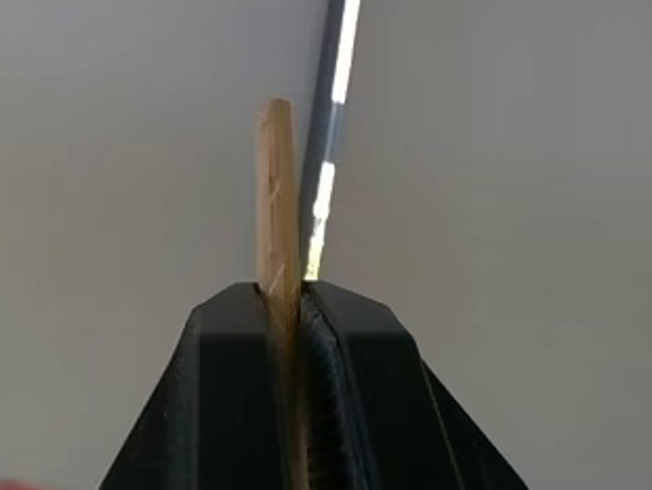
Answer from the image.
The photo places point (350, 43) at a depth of 75.0cm.
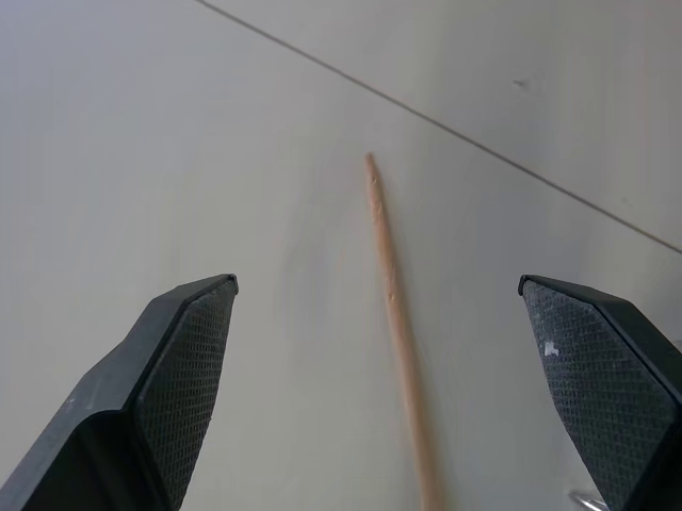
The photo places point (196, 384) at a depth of 7.6cm.
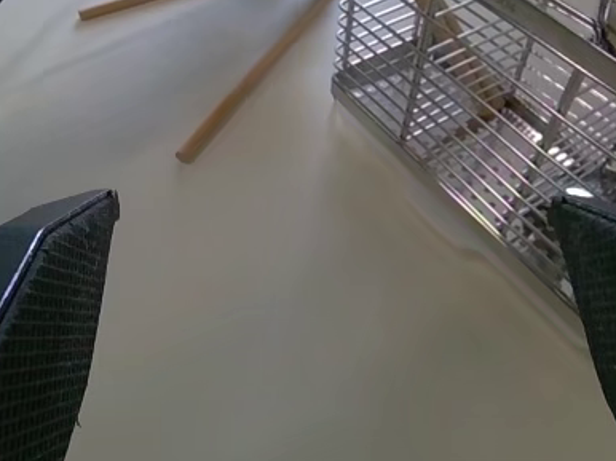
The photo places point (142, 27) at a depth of 42.8cm.
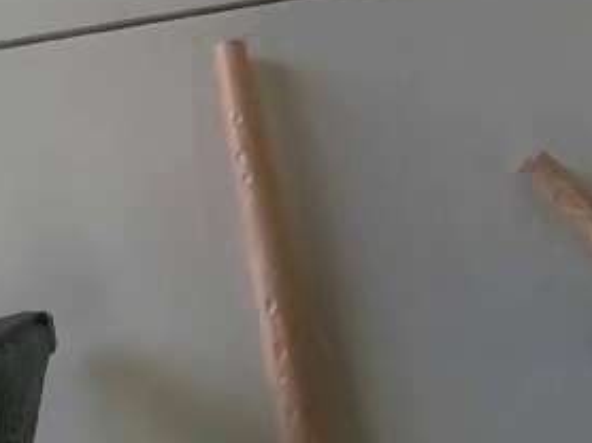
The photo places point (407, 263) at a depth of 11.2cm.
